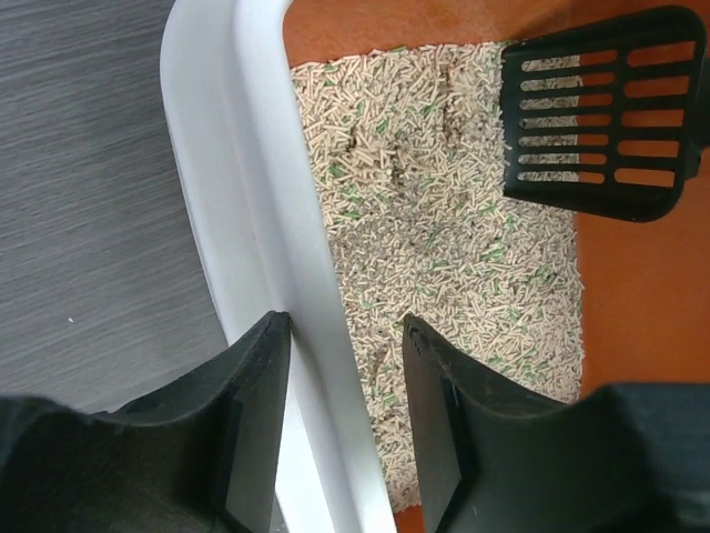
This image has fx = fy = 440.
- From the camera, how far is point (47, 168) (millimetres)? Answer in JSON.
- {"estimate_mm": 241}
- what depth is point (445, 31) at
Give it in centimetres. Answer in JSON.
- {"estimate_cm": 24.4}
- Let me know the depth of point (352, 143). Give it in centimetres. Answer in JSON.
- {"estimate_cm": 25.7}
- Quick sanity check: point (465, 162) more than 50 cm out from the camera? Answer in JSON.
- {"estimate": false}
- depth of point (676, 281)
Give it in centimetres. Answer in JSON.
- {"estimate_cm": 28.1}
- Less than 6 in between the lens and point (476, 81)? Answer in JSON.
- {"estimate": false}
